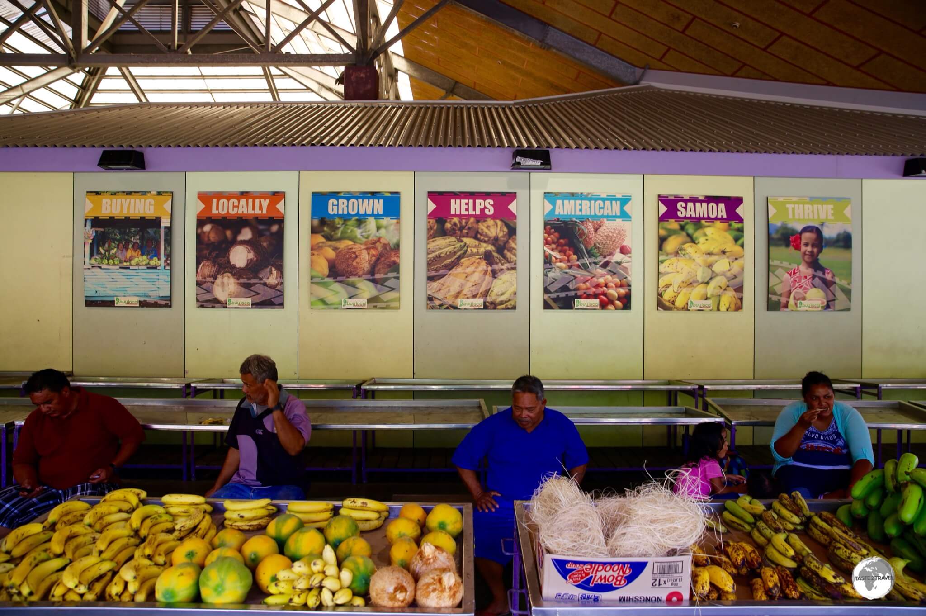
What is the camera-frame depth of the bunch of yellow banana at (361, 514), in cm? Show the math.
Opposite edges: (339, 513), (389, 513)
Physical size across the view: about 23.1 cm
Apparent size = 389 - 339 = 50 px
Focal length: about 540 px
Distance = focal length * physical size / apparent size = 540 * 23.1 / 50 = 249.5 cm
